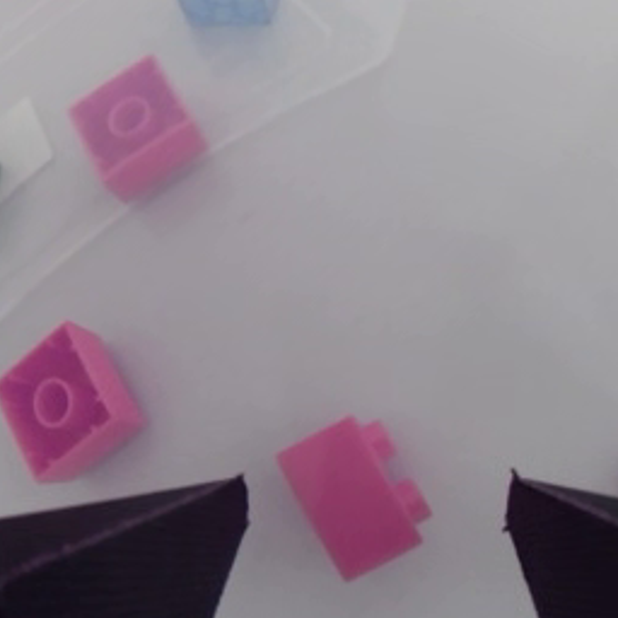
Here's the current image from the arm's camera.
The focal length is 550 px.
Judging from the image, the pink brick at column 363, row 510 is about 3.1 centimeters long.
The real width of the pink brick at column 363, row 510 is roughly 1.9 centimeters.
